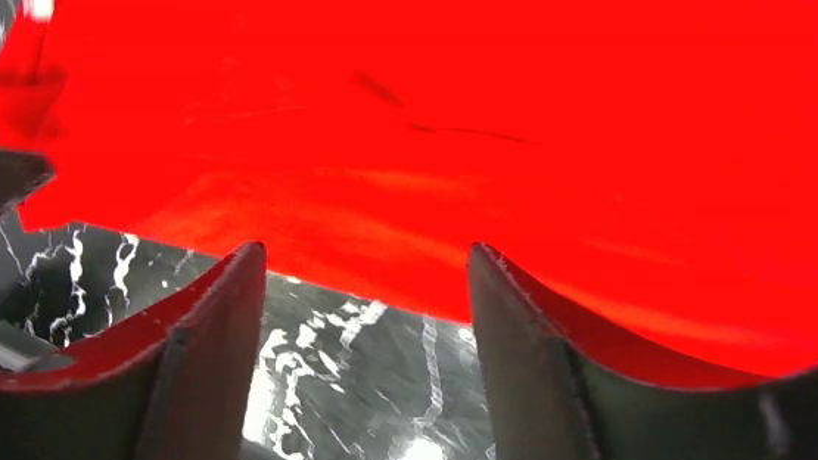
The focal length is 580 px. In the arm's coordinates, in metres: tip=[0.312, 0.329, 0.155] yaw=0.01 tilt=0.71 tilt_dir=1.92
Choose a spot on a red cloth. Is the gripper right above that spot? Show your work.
Red cloth: at (367, 49)
Spot straight below the gripper: (446, 164)
Error right in the image ≈ -0.037 m
Error up in the image ≈ 0.055 m
Image right, in the arm's axes = (cos(yaw), sin(yaw)) = (cos(0.01), sin(0.01)) = (1.000, 0.010)
Image up, in the arm's axes = (-sin(yaw), cos(yaw)) = (-0.010, 1.000)
Move = error right × image right + error up × image up = -0.037 × (1.000, 0.010) + 0.055 × (-0.010, 1.000) = (-0.038, 0.055) m
Goal = tip + move = (0.312, 0.329) + (-0.038, 0.055) = (0.274, 0.384) m
Distance to move = √((-0.038)² + 0.055²) = 0.067 m
Lined up (within 0.02 m)? 0.067 ≥ 0.02, so no
